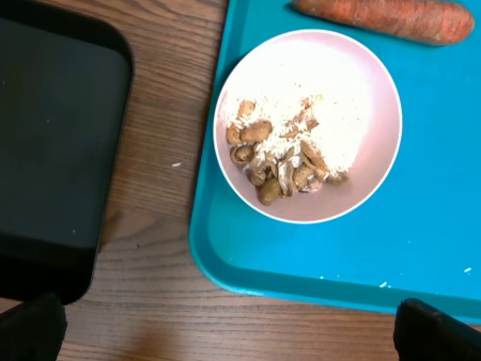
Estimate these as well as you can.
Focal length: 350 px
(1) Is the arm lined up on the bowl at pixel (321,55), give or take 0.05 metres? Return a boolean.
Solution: False
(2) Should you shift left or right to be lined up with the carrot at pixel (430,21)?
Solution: Right.
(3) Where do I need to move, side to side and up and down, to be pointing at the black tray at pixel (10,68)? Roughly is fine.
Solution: Left: 0.15 metres / up: 0.04 metres.
